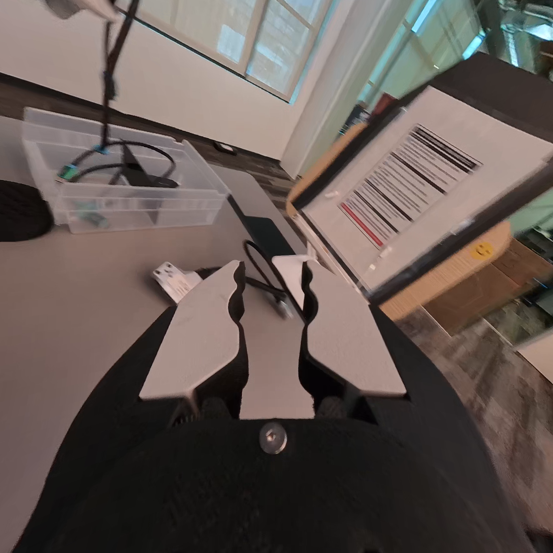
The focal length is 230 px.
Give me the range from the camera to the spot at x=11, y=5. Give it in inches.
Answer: I'd say 61.9 in.
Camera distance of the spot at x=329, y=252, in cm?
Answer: 44.1 cm from the camera.
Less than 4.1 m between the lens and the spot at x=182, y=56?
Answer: Yep
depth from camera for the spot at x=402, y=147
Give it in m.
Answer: The camera is 0.395 m from the spot at x=402, y=147.
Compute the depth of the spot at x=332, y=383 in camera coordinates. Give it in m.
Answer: Depth: 0.066 m.
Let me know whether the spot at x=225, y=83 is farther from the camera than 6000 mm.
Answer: Nope
